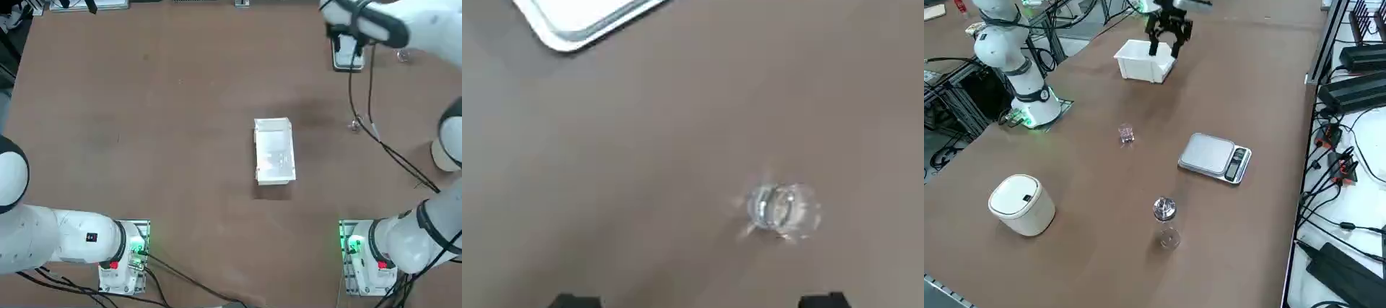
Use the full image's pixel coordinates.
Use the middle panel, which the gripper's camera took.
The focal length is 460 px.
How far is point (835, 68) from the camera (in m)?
0.508
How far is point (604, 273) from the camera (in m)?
0.399
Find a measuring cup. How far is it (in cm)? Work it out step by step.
Position in the image: (784, 211)
Edges: (783, 184), (783, 238)
Size in pixels = 238 - 184 = 54 px
Actual size ≈ 5.7 cm
Distance from the camera = focal length × actual size / size in pixels = 460 × 5.7 / 54 = 48.6 cm
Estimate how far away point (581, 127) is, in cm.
38.8
